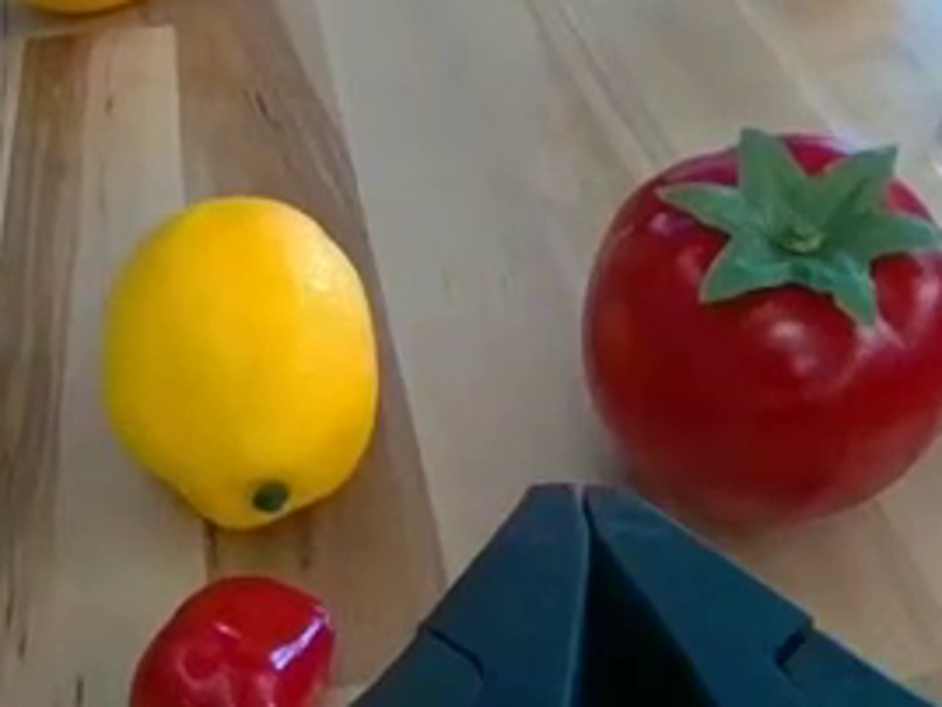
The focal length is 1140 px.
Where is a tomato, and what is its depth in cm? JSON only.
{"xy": [775, 404], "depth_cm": 18.5}
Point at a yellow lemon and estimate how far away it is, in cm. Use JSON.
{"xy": [239, 330], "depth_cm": 19.8}
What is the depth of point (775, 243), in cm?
19.1
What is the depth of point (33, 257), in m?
0.271
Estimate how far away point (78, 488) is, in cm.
22.3
